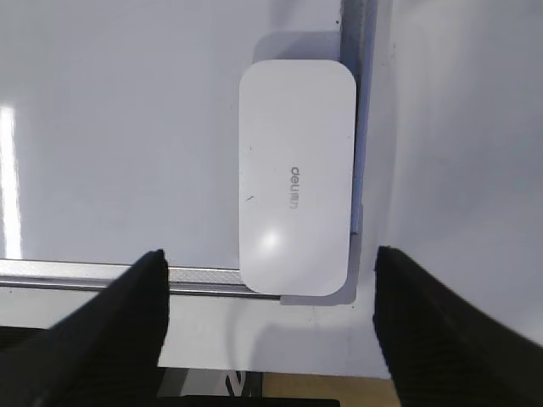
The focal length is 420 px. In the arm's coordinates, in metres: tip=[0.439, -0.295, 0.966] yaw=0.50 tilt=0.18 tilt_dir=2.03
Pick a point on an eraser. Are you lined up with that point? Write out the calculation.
Eraser: at (295, 178)
Spot straight below the gripper: (264, 188)
Gap right in the picture: about 0.017 m
Gap up in the picture: about 0.004 m
Picture right, in the arm's axes = (cos(yaw), sin(yaw)) = (cos(0.50), sin(0.50)) = (0.878, 0.479)
Picture up, in the arm's axes = (-sin(yaw), cos(yaw)) = (-0.479, 0.878)
Move = gap right * picture right + gap up * picture up = 0.017 * (0.878, 0.479) + 0.004 * (-0.479, 0.878) = (0.013, 0.012) m
Target = tip + move = (0.439, -0.295) + (0.013, 0.012) = (0.452, -0.283) m
Distance to move = sqrt(0.013^2 + 0.012^2) = 0.018 m
Lined up (within 0.02 m)? 0.018 < 0.02, so yes
